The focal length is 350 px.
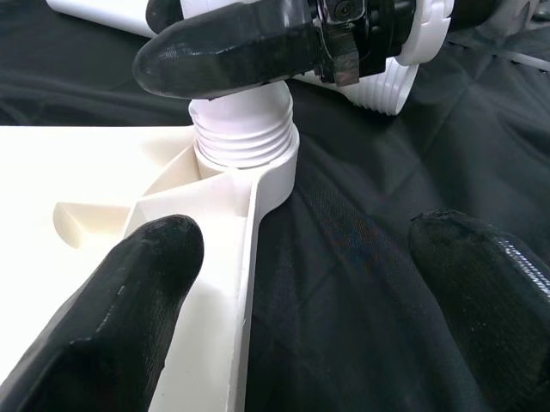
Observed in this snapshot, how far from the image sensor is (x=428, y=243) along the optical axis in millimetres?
92

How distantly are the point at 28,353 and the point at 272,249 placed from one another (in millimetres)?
176

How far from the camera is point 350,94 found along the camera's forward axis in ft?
0.93

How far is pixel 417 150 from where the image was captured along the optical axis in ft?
0.92

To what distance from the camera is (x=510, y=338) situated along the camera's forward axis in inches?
2.43

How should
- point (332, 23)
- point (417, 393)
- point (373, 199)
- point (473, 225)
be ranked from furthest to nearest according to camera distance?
point (373, 199) > point (417, 393) > point (332, 23) > point (473, 225)

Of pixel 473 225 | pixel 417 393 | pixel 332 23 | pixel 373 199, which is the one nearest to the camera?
pixel 473 225

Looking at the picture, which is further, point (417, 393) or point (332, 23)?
point (417, 393)

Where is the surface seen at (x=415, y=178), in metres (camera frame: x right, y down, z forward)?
(0.102, -0.020, 0.264)

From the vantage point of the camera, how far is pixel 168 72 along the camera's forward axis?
0.12 m

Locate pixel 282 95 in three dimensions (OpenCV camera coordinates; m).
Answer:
(0.001, -0.055, 0.176)

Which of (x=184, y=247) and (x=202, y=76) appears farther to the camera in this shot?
(x=202, y=76)

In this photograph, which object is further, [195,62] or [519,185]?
[519,185]

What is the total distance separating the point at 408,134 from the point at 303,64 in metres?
0.20

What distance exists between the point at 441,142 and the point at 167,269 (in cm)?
27.0

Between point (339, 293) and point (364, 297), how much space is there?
0.049 feet

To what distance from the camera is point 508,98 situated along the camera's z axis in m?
0.32

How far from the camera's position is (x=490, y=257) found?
69mm

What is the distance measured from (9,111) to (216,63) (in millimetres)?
255

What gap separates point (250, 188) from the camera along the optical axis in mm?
184

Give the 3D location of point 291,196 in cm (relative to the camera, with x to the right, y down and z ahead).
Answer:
(0.9, -0.6, 25.8)

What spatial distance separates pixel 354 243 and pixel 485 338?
0.16 m

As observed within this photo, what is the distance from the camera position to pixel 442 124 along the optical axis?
300 mm
